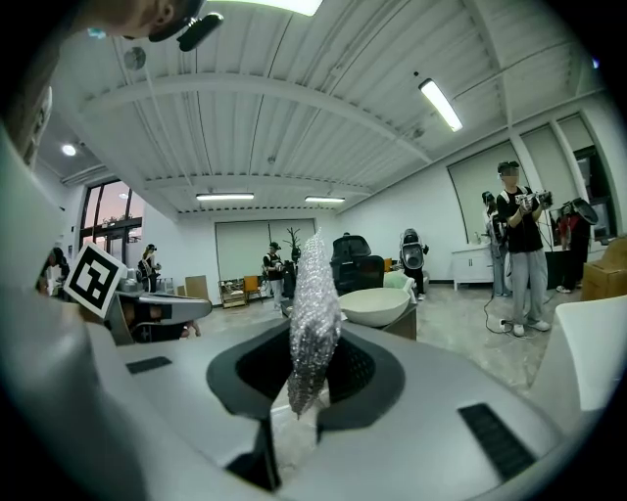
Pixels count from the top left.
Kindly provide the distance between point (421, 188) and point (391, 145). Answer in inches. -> About 56.8in apart.
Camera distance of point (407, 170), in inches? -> Close to 118.1in.
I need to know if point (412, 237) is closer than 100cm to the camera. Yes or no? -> no
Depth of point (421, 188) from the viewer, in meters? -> Around 2.952m.
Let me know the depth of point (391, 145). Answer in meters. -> Close to 2.246m.
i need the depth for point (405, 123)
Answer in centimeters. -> Maybe 170.2cm.
